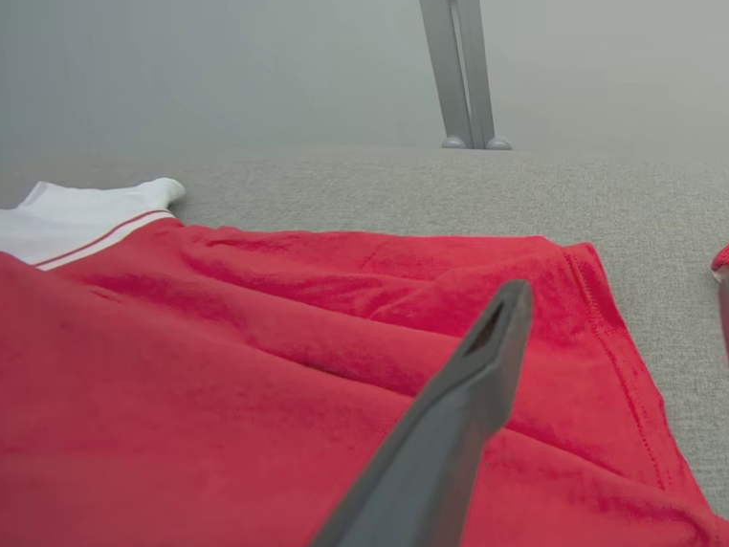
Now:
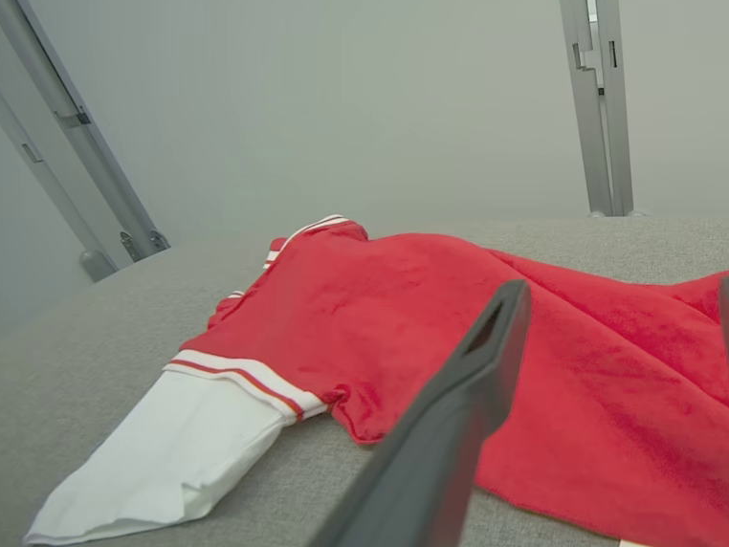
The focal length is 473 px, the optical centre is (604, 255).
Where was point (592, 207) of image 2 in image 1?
[448, 131]
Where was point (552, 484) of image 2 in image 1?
[314, 457]
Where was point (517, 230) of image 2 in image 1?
[333, 162]
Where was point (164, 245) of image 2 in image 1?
out of view
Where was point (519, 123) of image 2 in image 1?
[358, 29]
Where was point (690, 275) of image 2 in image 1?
[512, 222]
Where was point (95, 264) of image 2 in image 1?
out of view
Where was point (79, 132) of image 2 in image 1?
out of view
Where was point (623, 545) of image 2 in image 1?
hidden
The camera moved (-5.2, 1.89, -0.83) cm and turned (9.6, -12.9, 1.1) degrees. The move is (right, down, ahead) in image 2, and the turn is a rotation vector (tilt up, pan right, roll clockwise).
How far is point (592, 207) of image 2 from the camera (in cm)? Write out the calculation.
Same point in image 1: (448, 131)
Lens distortion: small
With the camera's turn undone = (448, 131) rotated by (-9.6, 12.9, -1.1) degrees = (561, 219)
Disparity in x = 561 − 592 = -31 px
Pixels from centre = 561 − 604 = -43 px
Depth = (focal length × move right − pixels from centre × move ahead) / disparity = (473 × (-5.2) − (-43) × (-0.83)) / (-31) = (-2459.6 − 35.69) / (-31) = -2495.29 / (-31) = 80.5 cm
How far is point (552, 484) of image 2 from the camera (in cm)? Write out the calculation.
Same point in image 1: (314, 457)
Lens distortion: small
With the camera's turn undone = (314, 457) rotated by (-9.6, 12.9, -1.1) degrees = (431, 535)
Disparity in x = 431 − 552 = -121 px
Pixels from centre = 431 − 604 = -173 px
Depth = (focal length × move right − pixels from centre × move ahead) / disparity = (473 × (-5.2) − (-173) × (-0.83)) / (-121) = (-2459.6 − 143.59) / (-121) = -2603.19 / (-121) = 21.5 cm
